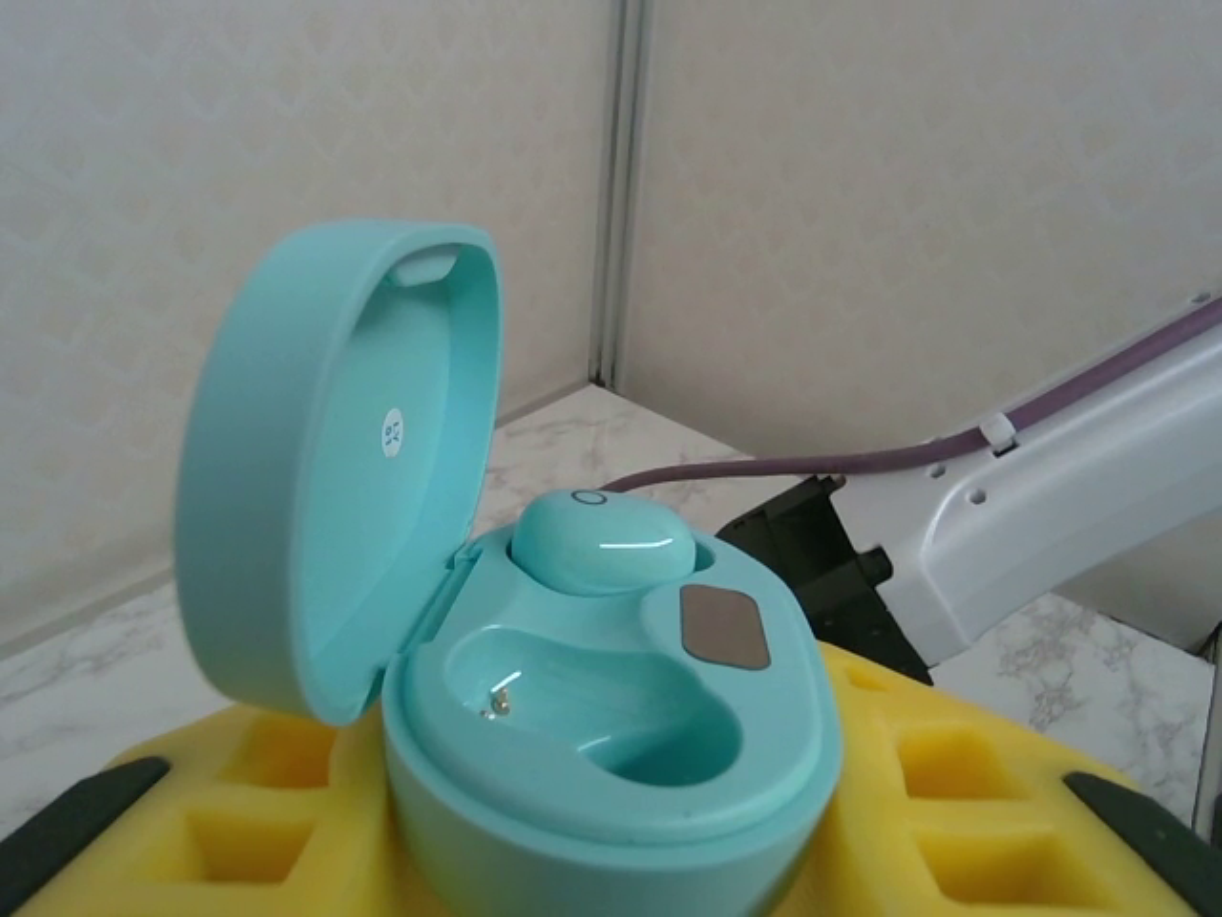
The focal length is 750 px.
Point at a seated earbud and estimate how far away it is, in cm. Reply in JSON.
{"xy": [587, 543], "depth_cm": 7.9}
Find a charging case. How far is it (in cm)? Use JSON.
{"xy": [621, 753], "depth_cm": 6.5}
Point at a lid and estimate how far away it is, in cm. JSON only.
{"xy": [346, 409], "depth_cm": 7.0}
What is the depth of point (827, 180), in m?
0.759
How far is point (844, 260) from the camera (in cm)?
77.8
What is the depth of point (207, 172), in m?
0.548
